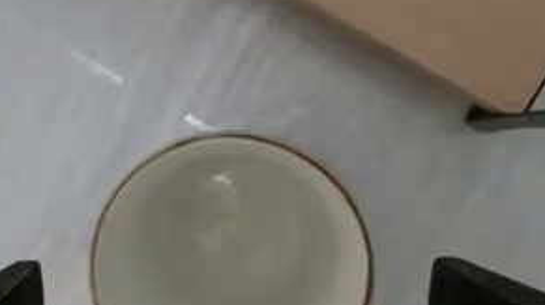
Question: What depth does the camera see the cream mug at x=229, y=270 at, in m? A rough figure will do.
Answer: about 0.21 m

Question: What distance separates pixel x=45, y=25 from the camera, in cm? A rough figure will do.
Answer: about 32 cm

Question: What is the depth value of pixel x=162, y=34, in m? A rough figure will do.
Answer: about 0.32 m

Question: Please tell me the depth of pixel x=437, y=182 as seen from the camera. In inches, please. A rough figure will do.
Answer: about 13 in

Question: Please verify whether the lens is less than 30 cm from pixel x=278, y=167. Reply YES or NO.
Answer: YES

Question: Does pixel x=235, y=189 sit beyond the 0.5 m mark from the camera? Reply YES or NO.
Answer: NO

